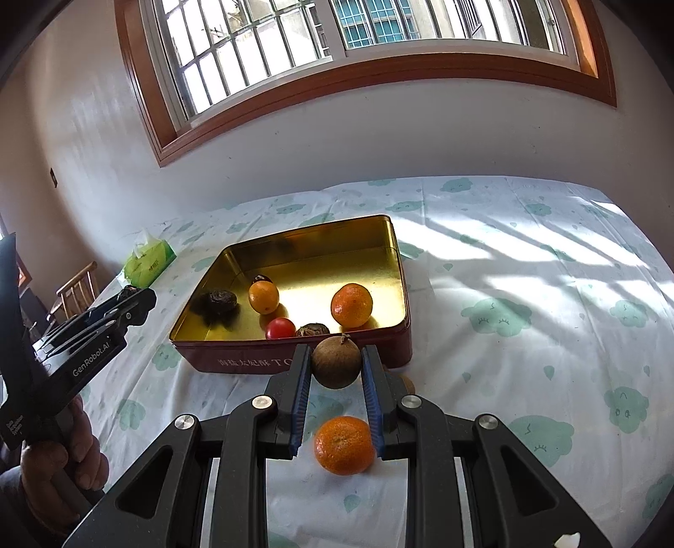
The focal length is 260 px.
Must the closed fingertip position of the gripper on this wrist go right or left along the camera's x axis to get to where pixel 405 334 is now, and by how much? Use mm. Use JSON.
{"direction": "right", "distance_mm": 48}

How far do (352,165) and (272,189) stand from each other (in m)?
0.270

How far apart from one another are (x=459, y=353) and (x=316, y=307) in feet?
0.509

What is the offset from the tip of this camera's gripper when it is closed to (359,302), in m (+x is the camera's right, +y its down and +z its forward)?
(0.020, -0.023, 0.095)

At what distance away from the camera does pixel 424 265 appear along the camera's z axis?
0.940 feet

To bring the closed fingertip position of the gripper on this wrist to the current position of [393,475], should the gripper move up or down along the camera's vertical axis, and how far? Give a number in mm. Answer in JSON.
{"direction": "down", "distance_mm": 88}

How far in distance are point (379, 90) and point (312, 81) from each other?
0.547 feet

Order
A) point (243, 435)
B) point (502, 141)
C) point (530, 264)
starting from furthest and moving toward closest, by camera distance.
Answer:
point (502, 141)
point (530, 264)
point (243, 435)

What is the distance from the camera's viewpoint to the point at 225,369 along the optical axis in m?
0.232

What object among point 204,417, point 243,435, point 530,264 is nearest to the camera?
point 243,435

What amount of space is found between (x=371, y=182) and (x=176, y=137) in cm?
85.0

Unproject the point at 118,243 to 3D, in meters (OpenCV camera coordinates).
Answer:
(-1.493, -0.303, 1.298)

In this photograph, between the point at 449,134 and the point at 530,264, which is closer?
the point at 530,264

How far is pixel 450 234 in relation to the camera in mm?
321

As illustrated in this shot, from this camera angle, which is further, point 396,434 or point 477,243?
point 477,243

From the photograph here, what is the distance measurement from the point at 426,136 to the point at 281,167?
413 millimetres

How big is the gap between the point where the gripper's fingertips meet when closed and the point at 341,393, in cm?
8.2

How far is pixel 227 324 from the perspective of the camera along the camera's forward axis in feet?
0.965

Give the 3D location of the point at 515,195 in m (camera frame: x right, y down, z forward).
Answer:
(0.323, -0.164, 0.363)

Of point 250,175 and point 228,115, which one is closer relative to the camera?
point 228,115

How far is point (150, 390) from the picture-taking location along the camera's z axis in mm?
238

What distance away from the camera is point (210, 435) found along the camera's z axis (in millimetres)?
65

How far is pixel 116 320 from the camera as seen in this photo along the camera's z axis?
0.133 m

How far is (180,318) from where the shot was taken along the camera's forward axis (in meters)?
0.247

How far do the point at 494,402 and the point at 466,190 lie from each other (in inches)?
15.33

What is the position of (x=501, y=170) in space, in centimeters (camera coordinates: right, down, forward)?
(41.3, -29.0, 50.4)

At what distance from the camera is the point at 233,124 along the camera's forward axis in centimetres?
61.6
